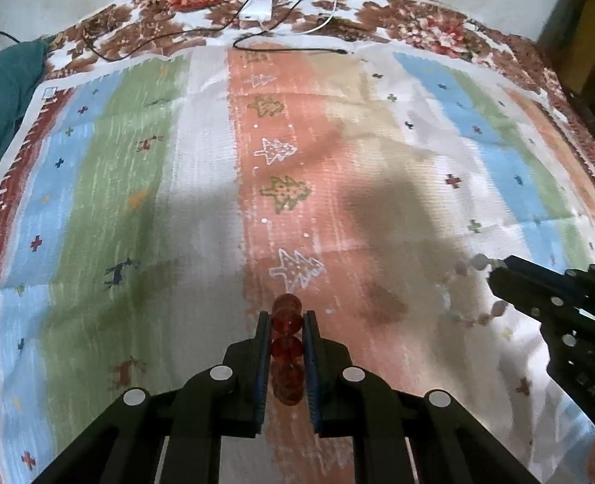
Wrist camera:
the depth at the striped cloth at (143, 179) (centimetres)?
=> 24.5 centimeters or so.
